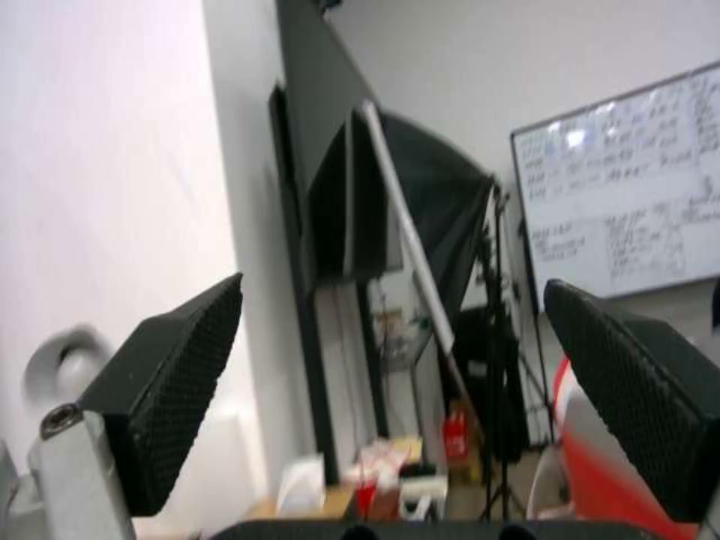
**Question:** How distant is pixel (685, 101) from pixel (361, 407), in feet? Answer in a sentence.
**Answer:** The segment joining pixel (361, 407) and pixel (685, 101) has a length of 7.6 feet.

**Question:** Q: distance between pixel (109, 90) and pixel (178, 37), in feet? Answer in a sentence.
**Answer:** The Euclidean distance from pixel (109, 90) to pixel (178, 37) measures 0.7 feet.

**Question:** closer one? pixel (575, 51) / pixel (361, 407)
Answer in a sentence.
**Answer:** Comparing pixel (575, 51) with pixel (361, 407), the nearer to the camera is pixel (361, 407).

